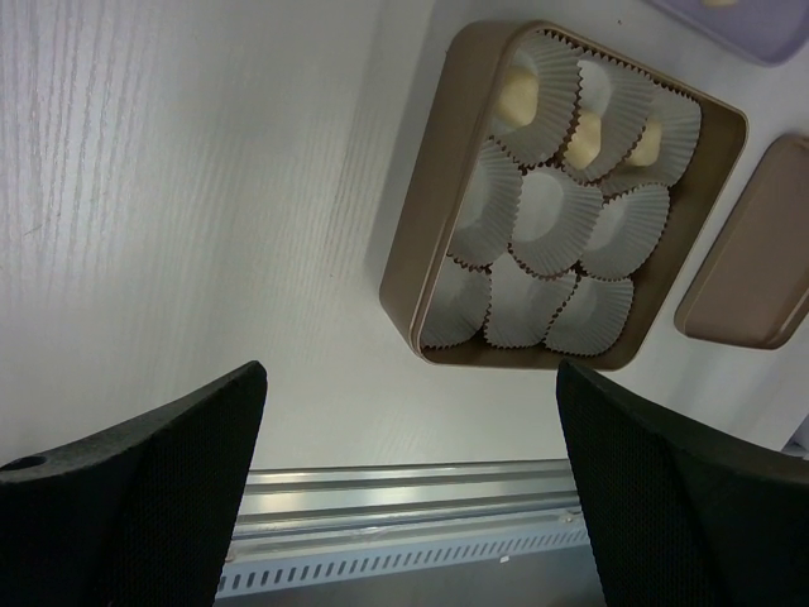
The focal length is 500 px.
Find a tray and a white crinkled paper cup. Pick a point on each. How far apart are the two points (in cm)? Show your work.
Tray: pixel (482, 51), depth ~ 23.7 cm
White crinkled paper cup: pixel (484, 224), depth ~ 30.7 cm
Difference in the image plane ~ 7.3 cm
Depth difference = 30.7 - 23.7 = 7.0 cm
Straight-line distance = sqrt(difference in the image plane**2 + depth difference**2) = sqrt(7.3**2 + 7.0**2) = 10.1 cm
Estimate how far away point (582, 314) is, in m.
0.371
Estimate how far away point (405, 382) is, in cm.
36.3
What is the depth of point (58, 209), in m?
0.231
